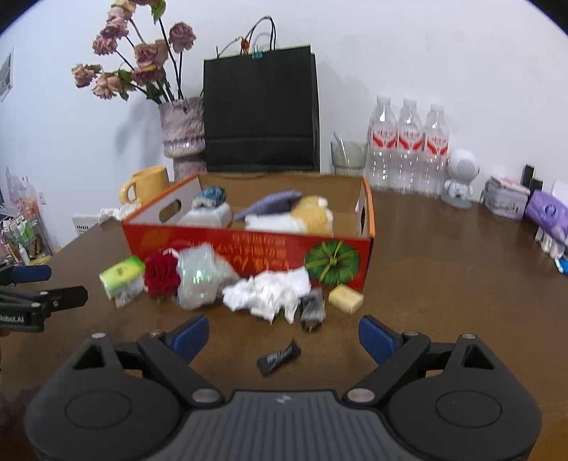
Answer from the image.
the yellow block width across	37mm
line length the green tissue pack at pixel (x=123, y=275) to the yellow block at pixel (x=345, y=299)	283mm
closer to viewer the small black wrapper vs the open red cardboard box	The small black wrapper
the green tissue pack observed depth	306mm
3D dist the small black wrapper at pixel (x=279, y=358) to the open red cardboard box at pixel (x=249, y=245)	129mm
depth at the yellow block	270mm
